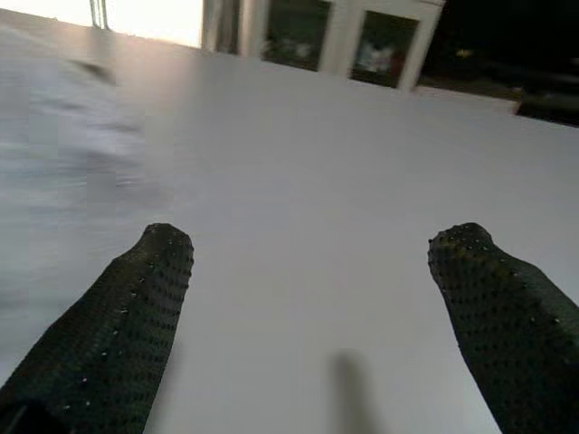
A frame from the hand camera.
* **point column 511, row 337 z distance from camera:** 7.0 cm
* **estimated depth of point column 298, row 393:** 13.0 cm
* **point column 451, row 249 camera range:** 9.1 cm
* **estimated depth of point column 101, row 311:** 6.2 cm
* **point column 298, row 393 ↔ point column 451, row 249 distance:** 7.7 cm
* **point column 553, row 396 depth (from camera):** 6.1 cm
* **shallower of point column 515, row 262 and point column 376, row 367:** Point column 515, row 262
